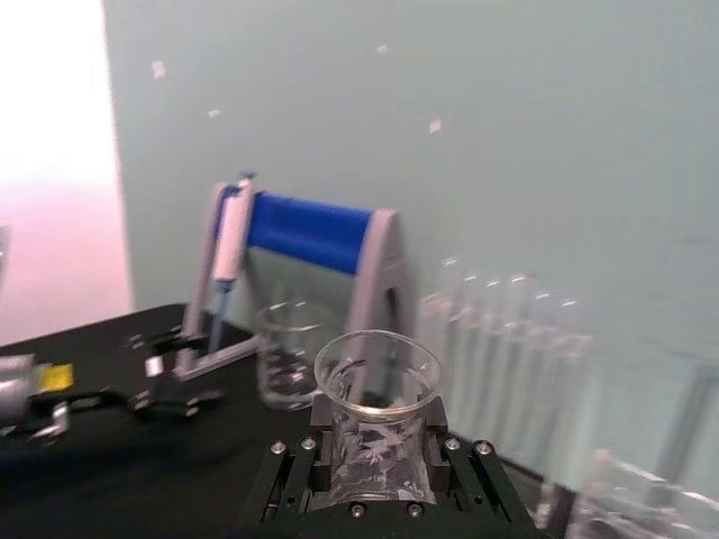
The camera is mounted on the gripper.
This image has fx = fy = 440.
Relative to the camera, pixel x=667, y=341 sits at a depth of 37.6cm.
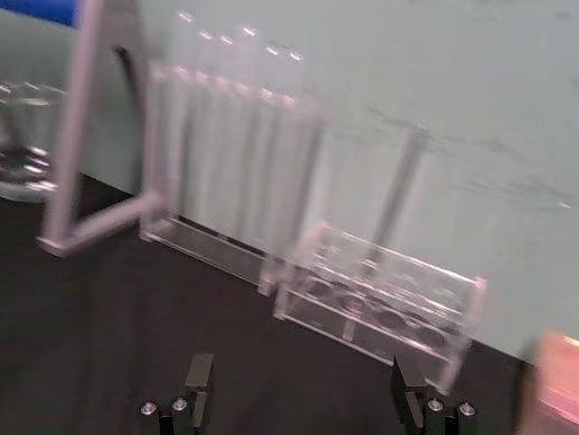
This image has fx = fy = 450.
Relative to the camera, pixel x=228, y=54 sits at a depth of 39.4cm.
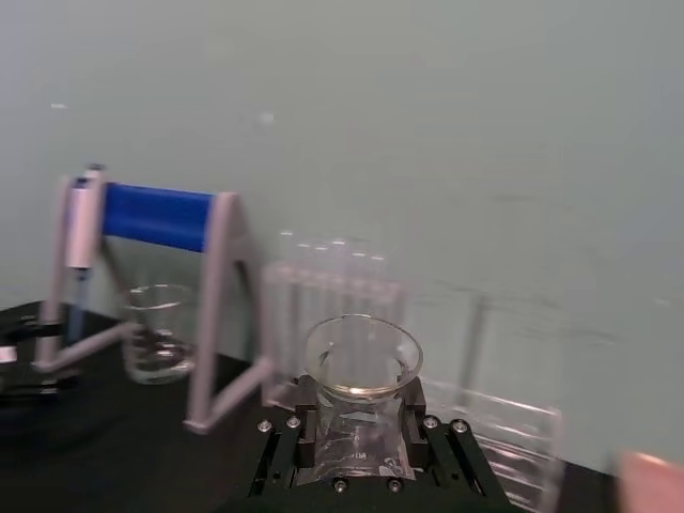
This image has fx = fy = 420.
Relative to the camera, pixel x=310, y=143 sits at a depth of 50.6cm.
